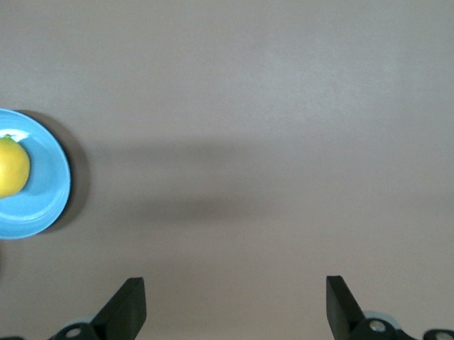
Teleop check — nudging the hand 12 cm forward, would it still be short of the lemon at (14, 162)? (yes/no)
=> Yes
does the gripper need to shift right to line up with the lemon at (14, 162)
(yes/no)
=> No
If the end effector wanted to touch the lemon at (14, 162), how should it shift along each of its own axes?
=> Left 32.9 cm, up 3.6 cm, forward 27.7 cm
